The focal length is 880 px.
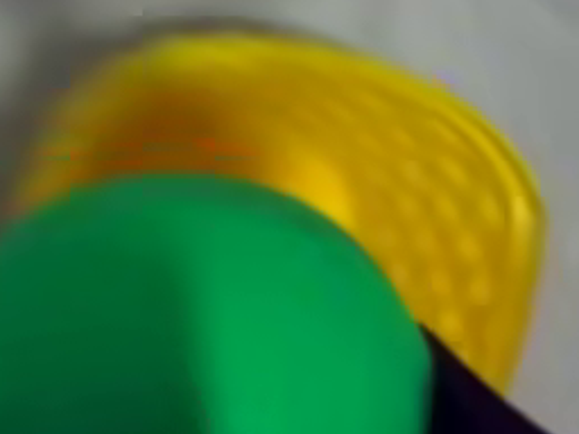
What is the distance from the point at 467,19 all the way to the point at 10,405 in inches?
14.54

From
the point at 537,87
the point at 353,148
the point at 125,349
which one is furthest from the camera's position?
the point at 537,87

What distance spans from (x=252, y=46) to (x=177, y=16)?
0.101 metres

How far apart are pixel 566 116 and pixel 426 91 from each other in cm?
17.1

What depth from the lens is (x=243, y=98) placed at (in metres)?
0.314

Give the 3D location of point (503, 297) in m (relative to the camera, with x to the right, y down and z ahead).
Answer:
(0.082, 0.031, 0.330)

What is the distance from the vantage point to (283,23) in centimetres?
38.6

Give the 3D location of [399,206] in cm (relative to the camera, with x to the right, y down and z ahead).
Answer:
(4.7, -0.4, 37.4)

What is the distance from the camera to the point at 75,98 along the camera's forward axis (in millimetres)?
354

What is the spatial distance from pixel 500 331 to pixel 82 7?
0.214 meters

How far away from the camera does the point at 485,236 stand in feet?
1.113

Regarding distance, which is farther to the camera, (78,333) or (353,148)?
(353,148)

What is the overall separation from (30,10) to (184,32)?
0.219ft

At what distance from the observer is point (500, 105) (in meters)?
0.431

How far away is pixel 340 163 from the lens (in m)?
0.382

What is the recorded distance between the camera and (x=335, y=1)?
395 mm

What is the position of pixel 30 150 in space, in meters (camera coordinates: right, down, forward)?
(-0.106, -0.027, 0.348)

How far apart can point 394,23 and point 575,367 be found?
0.209 m

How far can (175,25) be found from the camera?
14.51 inches

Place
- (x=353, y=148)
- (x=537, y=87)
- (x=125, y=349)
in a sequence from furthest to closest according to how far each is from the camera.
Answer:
(x=537, y=87) > (x=353, y=148) > (x=125, y=349)

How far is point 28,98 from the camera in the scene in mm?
347
